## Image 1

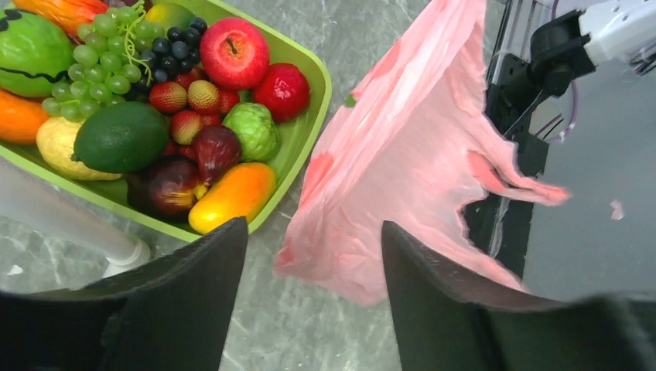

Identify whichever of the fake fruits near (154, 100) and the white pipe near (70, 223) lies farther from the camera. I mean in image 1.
the fake fruits

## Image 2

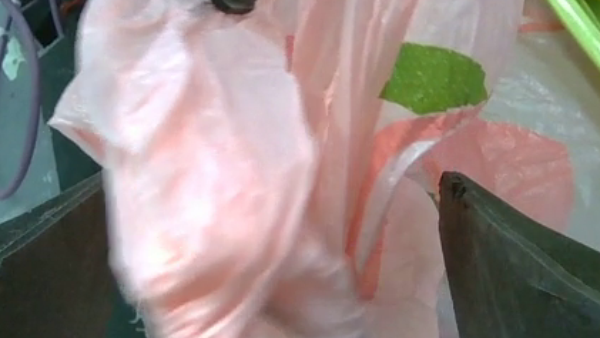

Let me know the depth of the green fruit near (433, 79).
approx. 10.6cm

